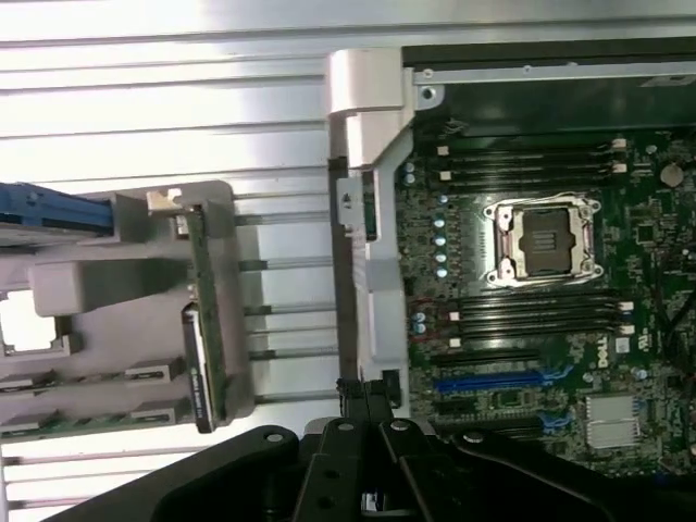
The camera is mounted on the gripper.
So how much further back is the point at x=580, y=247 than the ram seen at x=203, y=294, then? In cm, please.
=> Approximately 6.2 cm.
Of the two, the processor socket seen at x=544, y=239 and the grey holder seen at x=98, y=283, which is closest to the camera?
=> The grey holder.
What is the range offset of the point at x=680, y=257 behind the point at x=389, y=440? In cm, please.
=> Approximately 26.9 cm.
